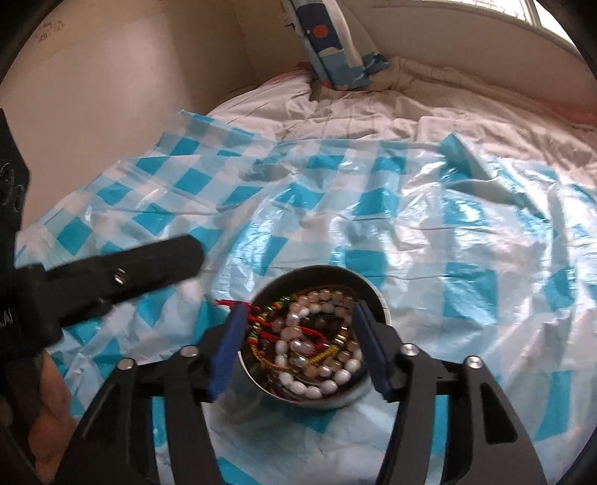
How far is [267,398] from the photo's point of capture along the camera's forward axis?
14.5 centimetres

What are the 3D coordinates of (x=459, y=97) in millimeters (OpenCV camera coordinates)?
(488, -465, 452)

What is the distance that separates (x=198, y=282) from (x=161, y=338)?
77 millimetres

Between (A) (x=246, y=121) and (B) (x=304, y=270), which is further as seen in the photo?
(A) (x=246, y=121)

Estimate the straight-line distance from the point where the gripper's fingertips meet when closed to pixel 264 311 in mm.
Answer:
40

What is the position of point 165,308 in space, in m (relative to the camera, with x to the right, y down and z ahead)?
(-0.147, 0.064, 0.215)

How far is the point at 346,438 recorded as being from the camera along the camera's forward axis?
0.11 metres

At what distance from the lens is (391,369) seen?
6.8cm

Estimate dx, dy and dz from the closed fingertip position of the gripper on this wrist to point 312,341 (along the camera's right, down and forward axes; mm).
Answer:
(8, 23, 13)

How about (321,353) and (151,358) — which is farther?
(151,358)

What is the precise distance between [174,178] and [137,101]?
48.1cm

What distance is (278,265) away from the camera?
0.23 meters

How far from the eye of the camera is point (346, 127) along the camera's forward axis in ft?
1.48

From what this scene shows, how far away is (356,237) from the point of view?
231 millimetres

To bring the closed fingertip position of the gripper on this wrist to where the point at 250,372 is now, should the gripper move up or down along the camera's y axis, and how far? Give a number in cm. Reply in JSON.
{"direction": "down", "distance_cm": 3.8}

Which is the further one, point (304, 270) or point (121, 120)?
point (121, 120)

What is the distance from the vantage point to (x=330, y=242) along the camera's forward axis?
0.772 ft

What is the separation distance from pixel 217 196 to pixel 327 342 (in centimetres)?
32.3

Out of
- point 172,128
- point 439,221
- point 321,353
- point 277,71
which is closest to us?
point 321,353

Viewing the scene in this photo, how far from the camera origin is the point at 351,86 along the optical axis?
0.62m

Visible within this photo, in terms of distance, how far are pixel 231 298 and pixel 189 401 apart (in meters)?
0.15

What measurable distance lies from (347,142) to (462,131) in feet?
0.79

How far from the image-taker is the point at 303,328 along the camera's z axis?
14.7 centimetres

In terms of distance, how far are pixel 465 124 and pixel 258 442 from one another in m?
0.58

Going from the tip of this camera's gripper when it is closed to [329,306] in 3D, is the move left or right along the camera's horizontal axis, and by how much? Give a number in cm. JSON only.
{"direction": "right", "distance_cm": 2.0}

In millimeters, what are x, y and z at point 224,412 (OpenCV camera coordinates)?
(-58, 126, 139)

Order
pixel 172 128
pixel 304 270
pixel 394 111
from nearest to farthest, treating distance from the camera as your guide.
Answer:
pixel 304 270 < pixel 172 128 < pixel 394 111
